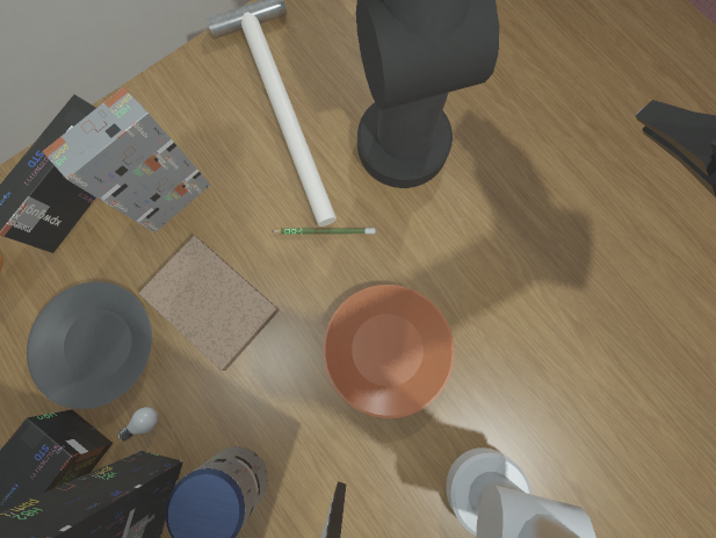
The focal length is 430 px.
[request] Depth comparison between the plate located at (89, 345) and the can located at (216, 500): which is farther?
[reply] the plate
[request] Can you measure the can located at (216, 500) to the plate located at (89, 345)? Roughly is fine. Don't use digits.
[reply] two hundred sixty-eight millimetres
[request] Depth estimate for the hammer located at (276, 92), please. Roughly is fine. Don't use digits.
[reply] five hundred seventy-nine millimetres
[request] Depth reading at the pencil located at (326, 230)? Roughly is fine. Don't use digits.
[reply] five hundred fifty-nine millimetres
